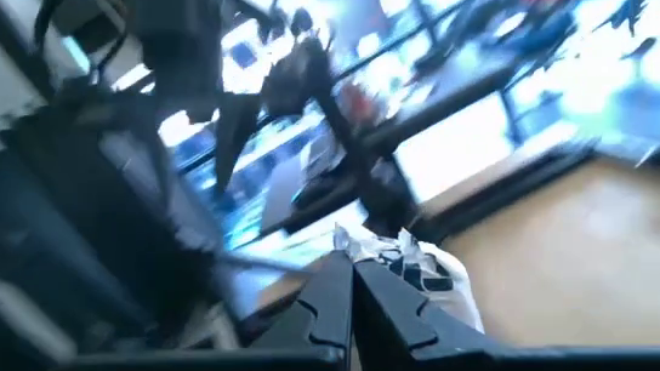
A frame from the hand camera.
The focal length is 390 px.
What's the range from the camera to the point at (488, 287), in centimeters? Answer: 57.0 centimeters
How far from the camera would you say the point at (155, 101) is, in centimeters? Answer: 29.9 centimeters
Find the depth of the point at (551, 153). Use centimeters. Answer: 77.6 centimeters
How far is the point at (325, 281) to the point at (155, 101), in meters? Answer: 0.268 meters
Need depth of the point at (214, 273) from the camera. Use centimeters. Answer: 70.6 centimeters
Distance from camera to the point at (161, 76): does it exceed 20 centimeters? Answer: yes
